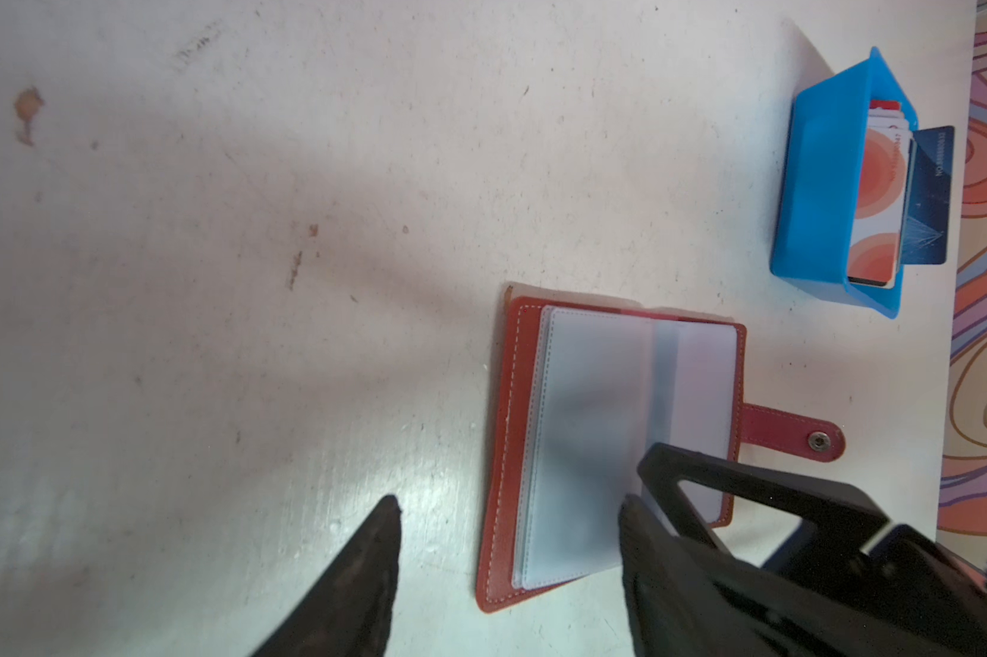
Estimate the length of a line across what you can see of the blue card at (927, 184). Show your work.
Actual span ≈ 8.4 cm
Edges: (922, 264), (932, 128)
Span in the image = √((932 - 922)² + (264 - 128)²) = 136 px
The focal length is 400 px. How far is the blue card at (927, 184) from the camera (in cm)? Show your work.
Distance from the camera = focal length × actual span / span in the image = 400 × 8.4 / 136 = 24.7 cm
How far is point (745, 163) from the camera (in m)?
0.23
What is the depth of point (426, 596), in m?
0.13
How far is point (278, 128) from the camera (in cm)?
10.5
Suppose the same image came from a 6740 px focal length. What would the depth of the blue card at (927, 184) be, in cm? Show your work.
Distance from the camera = focal length × actual span / span in the image = 6740 × 8.4 / 136 = 416.3 cm
